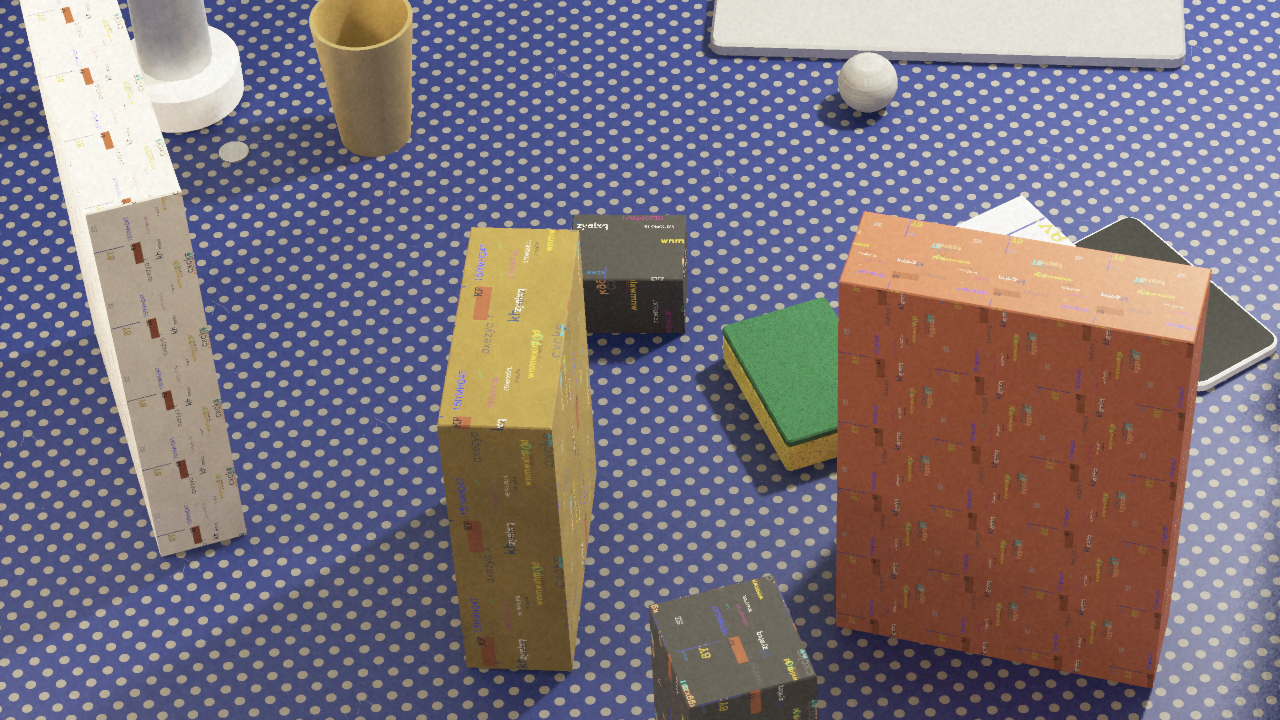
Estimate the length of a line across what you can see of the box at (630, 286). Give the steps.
True span ≈ 7.7 cm
Edge pixels: (630, 215), (630, 332)
Span in pixels = 332 - 215 = 117 px
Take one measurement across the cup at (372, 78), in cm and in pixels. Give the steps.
True span ≈ 5.9 cm
Edge pixels: (324, 78), (411, 78)
Span in pixels = 411 - 324 = 87 px
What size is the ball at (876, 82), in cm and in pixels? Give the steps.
True span ≈ 4.1 cm
Edge pixels: (838, 82), (897, 82)
Span in pixels = 897 - 838 = 59 px
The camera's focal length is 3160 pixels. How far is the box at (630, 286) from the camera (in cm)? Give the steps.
Distance from the camera = focal length · true span / span in pixels = 3160 · 7.7 / 117 = 208.0 cm
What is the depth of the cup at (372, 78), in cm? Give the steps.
Distance from the camera = focal length · true span / span in pixels = 3160 · 5.9 / 87 = 214.3 cm
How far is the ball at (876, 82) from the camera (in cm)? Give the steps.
Distance from the camera = focal length · true span / span in pixels = 3160 · 4.1 / 59 = 219.6 cm
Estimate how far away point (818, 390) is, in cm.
197.4
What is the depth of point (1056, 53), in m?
2.22
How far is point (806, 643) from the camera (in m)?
1.87
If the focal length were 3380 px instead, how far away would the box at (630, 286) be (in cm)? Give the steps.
Distance from the camera = focal length · true span / span in pixels = 3380 · 7.7 / 117 = 222.4 cm
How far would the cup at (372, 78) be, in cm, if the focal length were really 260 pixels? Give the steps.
Distance from the camera = focal length · true span / span in pixels = 260 · 5.9 / 87 = 17.6 cm
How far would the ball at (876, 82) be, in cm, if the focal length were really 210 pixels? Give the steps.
Distance from the camera = focal length · true span / span in pixels = 210 · 4.1 / 59 = 14.6 cm
